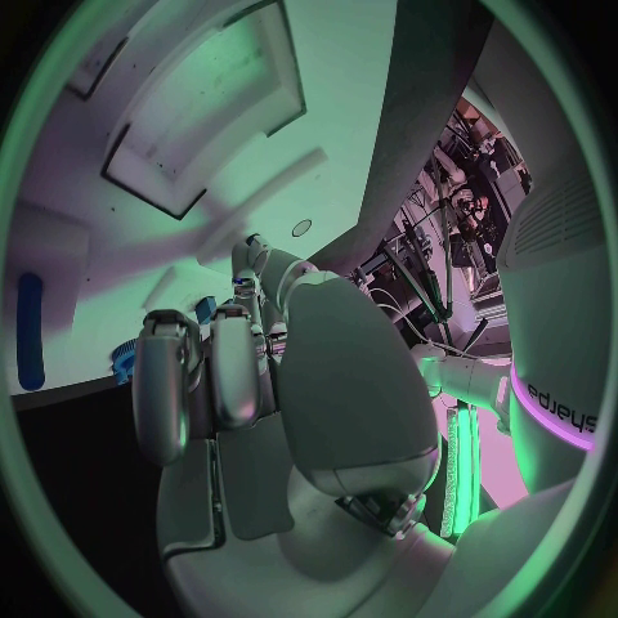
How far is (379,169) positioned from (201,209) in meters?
0.17

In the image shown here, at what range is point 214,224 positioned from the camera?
101 millimetres

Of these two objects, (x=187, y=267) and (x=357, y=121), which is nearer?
(x=357, y=121)

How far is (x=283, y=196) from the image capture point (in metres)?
0.11

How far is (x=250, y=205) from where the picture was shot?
0.337 feet

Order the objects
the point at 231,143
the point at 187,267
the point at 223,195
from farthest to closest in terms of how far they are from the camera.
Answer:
the point at 187,267 → the point at 223,195 → the point at 231,143

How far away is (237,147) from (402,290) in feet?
4.88

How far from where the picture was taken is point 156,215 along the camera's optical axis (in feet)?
0.22

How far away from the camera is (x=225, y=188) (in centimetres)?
8.3

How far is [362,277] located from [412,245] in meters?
0.66

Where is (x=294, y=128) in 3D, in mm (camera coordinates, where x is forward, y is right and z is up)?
(74, -6, 78)

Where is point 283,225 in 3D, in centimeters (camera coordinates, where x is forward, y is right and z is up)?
(14.5, -1.8, 5.8)

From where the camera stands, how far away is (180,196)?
0.06 metres

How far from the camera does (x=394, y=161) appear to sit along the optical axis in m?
0.15

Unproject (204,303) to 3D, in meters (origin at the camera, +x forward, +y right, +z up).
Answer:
(0.159, -0.102, 0.005)

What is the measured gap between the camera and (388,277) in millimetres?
1354

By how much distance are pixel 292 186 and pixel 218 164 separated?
0.202 feet

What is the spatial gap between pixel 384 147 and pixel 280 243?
128 mm

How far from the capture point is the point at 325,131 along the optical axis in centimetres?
8.5

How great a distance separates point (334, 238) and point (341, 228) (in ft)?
0.07

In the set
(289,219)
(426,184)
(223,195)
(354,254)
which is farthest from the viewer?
(426,184)

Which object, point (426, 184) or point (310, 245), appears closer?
point (310, 245)

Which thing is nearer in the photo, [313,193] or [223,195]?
[223,195]
